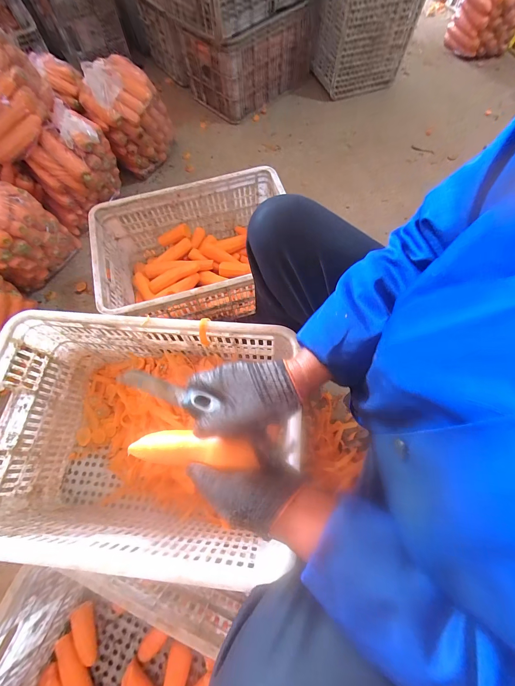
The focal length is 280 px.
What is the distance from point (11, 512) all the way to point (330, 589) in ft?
2.248

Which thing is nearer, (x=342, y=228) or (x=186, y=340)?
(x=342, y=228)

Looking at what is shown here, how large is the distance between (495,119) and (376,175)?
19.48 inches

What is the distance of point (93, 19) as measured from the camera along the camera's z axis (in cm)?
143.0

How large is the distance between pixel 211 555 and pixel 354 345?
1.414 feet

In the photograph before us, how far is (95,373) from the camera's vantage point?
82.5 cm

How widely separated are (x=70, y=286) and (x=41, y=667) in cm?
100.6

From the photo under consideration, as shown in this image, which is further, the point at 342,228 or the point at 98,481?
the point at 98,481

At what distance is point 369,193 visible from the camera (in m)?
1.087

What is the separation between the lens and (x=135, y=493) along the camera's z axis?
721 mm

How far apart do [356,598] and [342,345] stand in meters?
0.224

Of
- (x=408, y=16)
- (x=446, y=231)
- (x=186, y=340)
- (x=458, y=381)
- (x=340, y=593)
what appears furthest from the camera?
(x=408, y=16)

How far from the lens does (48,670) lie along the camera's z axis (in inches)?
23.86

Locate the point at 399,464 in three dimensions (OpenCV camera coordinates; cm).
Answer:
(13.5, 11.6, 26.8)

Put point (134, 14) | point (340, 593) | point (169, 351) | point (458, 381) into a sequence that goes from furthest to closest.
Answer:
point (134, 14) → point (169, 351) → point (340, 593) → point (458, 381)

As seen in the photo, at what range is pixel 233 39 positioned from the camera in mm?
1172

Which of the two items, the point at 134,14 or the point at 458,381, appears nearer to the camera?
the point at 458,381

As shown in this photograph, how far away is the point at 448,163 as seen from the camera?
1.134m

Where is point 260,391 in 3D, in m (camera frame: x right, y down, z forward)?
(0.003, 0.051, 0.295)

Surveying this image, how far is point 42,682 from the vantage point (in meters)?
0.595

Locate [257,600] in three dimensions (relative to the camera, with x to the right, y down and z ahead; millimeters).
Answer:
(0, 315, 344)

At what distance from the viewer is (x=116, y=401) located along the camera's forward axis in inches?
30.71

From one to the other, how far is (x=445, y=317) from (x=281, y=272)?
275 mm
